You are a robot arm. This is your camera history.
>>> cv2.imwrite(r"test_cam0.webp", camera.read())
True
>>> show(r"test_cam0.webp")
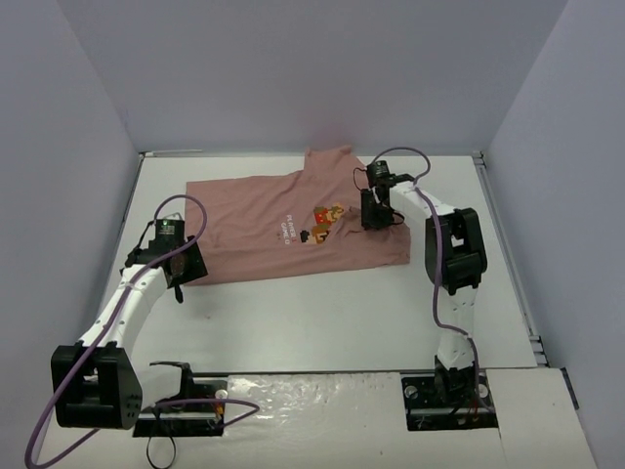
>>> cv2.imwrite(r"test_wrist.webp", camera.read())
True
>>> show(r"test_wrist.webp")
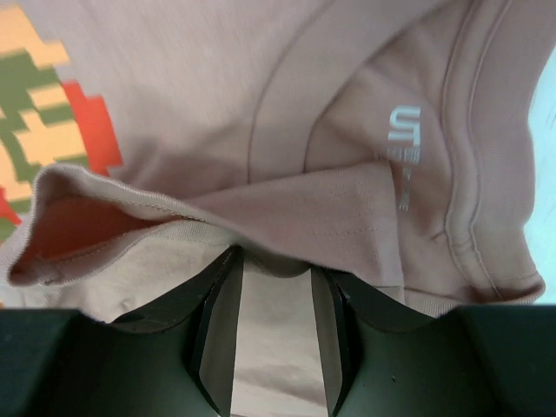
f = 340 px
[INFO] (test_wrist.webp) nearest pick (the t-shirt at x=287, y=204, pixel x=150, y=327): Pixel x=150, y=327
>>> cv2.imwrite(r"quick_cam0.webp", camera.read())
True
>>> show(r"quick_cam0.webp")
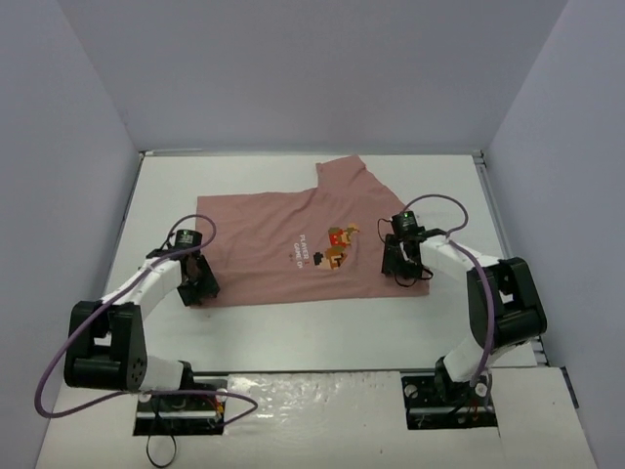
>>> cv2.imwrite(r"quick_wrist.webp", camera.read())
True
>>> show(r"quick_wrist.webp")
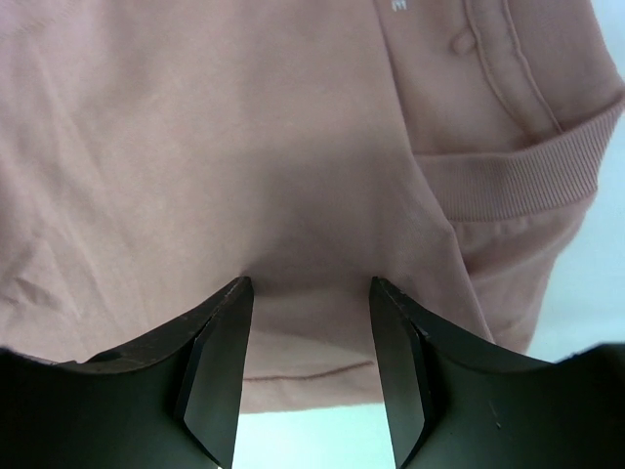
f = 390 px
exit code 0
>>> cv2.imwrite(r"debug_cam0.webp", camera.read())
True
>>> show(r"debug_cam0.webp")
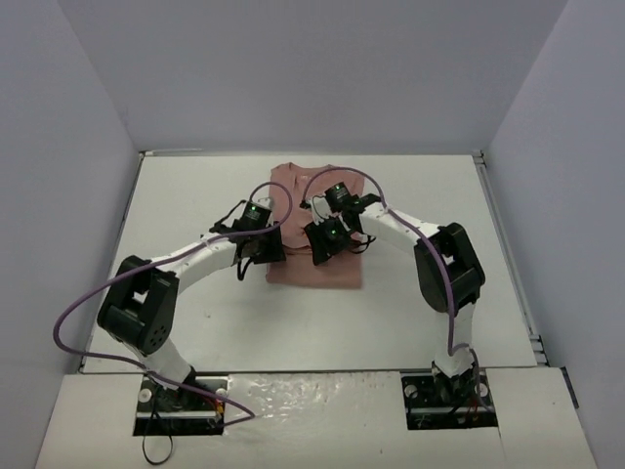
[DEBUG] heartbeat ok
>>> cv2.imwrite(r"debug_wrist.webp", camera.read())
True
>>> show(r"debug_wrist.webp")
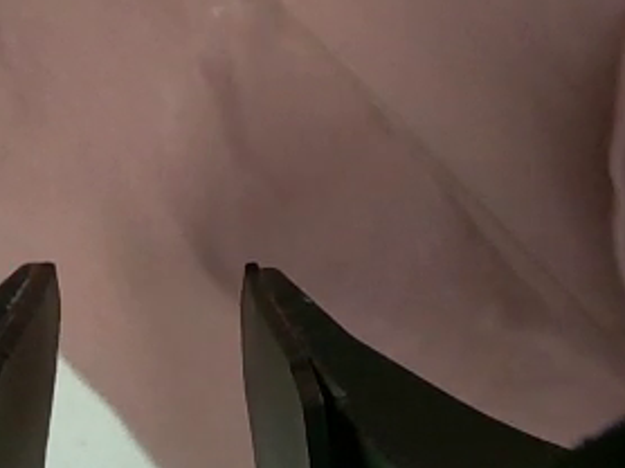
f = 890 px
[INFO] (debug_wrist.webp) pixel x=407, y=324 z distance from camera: 204 millimeters
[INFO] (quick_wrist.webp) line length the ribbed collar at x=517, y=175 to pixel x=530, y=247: 27 millimeters
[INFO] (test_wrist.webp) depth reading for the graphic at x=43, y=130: 139 millimeters
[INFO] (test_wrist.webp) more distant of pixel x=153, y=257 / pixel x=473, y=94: Pixel x=153, y=257
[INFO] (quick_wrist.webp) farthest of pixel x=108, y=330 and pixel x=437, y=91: Pixel x=108, y=330
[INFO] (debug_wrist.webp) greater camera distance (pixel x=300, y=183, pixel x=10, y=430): Pixel x=300, y=183
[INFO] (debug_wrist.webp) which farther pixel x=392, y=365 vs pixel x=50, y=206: Pixel x=50, y=206
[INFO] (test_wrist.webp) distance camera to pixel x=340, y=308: 81 millimeters
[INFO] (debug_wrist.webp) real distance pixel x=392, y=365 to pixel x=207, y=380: 131 millimeters
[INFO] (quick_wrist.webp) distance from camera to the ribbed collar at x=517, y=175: 123 millimeters
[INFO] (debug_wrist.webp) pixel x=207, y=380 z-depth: 224 millimeters
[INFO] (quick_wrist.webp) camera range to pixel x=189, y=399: 76 millimeters
